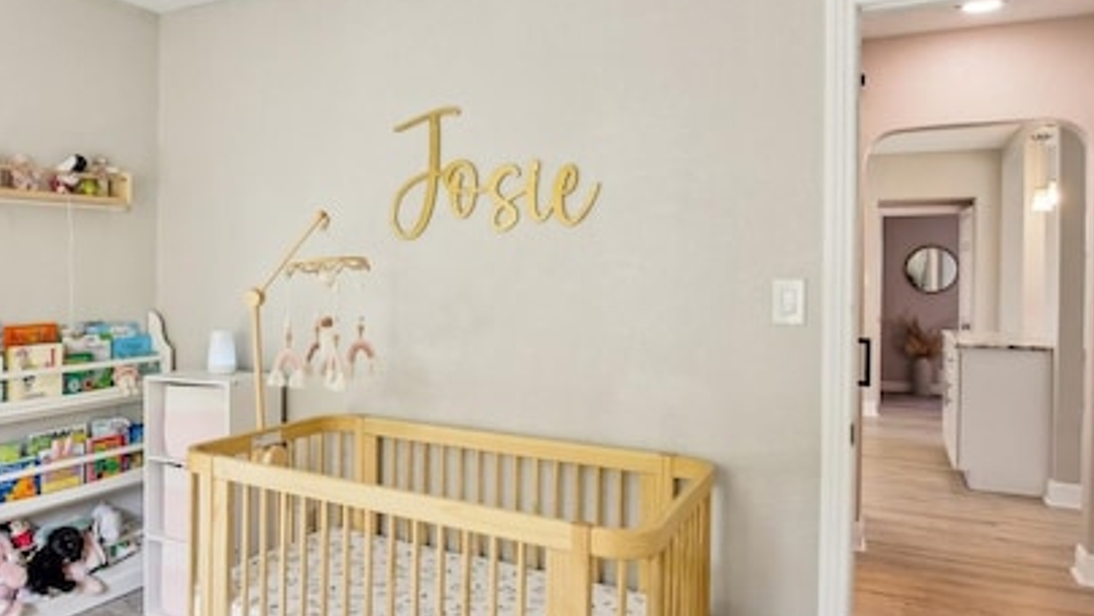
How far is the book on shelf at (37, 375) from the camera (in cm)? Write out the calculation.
Edges: (34, 344), (34, 399)
Actual span ≈ 20.2 cm
Span in pixels = 399 - 344 = 55 px
Focal length ≈ 810 px
Distance = focal length × actual span / span in pixels = 810 × 20.2 / 55 = 297.5 cm
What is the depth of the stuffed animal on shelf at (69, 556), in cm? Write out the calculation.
Edges: (25, 564), (104, 565)
Actual span ≈ 29.2 cm
Span in pixels = √((104 - 25)² + (565 - 564)²) = 79 px
Distance = focal length × actual span / span in pixels = 810 × 29.2 / 79 = 299.4 cm
